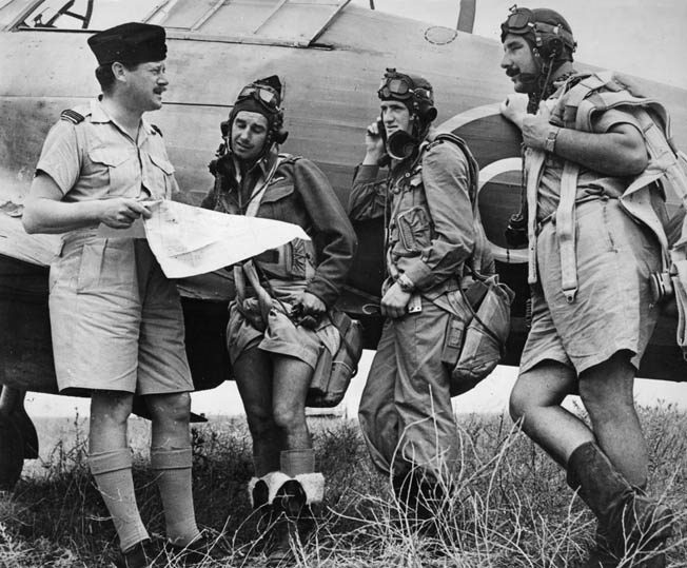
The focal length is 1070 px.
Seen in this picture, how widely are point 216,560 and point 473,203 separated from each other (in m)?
1.97

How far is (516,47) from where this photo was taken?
4.92 m

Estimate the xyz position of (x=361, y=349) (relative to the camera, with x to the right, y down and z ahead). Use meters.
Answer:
(0.09, 0.31, 5.12)

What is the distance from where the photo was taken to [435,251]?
467 cm

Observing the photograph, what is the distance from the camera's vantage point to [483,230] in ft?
16.7

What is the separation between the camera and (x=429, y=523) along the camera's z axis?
4609mm

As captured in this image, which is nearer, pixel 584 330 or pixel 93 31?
pixel 584 330

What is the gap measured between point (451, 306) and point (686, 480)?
2.60 m

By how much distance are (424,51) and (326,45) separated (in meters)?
0.53

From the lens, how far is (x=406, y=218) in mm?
4875

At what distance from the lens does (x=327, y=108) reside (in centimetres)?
554

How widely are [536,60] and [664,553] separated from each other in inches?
88.0

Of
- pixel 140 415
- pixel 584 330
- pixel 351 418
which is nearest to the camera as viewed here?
pixel 584 330

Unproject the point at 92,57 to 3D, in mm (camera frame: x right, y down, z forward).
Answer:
(-1368, -1233, 5812)

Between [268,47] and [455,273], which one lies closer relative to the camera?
[455,273]

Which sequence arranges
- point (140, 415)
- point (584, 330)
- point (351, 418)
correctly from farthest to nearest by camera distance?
point (351, 418), point (140, 415), point (584, 330)

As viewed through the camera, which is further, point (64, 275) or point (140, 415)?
point (140, 415)

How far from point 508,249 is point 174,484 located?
201 centimetres

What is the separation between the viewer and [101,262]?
4.46 metres

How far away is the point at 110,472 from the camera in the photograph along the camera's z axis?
437 centimetres

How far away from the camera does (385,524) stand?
4.25m

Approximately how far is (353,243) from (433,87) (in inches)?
42.3

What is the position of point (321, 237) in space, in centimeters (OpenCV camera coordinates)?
(-10, -22, 509)
